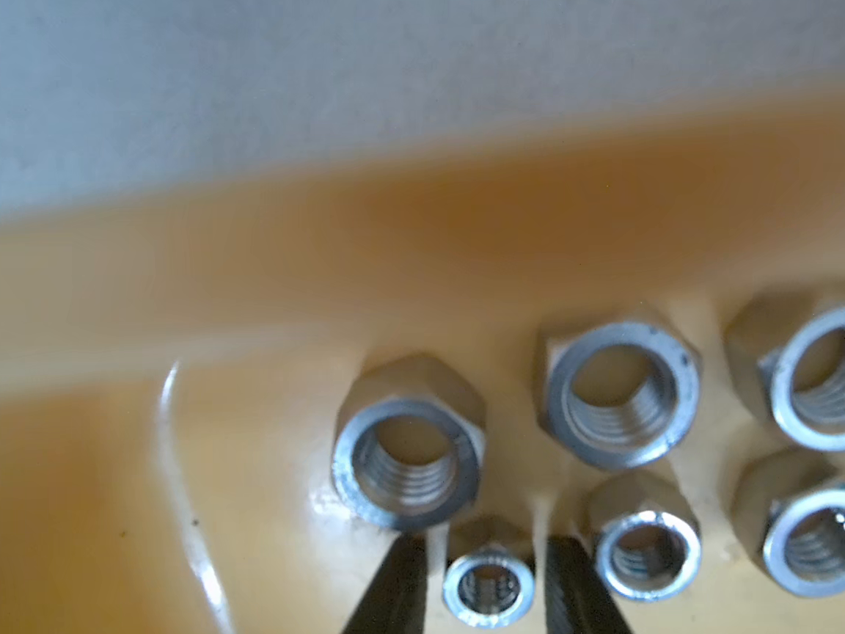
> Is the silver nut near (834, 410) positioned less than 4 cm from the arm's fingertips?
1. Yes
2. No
2. No
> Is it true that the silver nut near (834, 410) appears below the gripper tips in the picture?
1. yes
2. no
2. no
